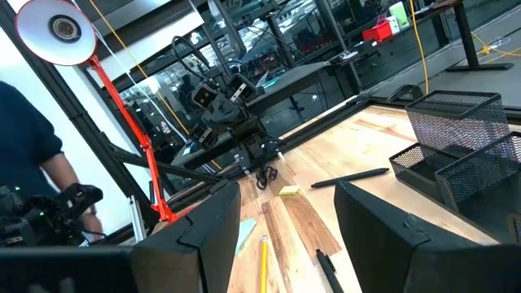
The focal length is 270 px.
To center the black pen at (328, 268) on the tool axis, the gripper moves 2.6 inches right and 7.6 inches down.
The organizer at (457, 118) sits 11.5 inches from the gripper's fingertips.
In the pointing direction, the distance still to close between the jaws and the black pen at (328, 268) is 5.9 inches.
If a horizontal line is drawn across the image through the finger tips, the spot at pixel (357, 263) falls below it.
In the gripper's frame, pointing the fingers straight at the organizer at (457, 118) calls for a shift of 8.3 inches right and 0.8 inches down.
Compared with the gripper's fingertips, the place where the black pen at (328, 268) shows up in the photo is lower.
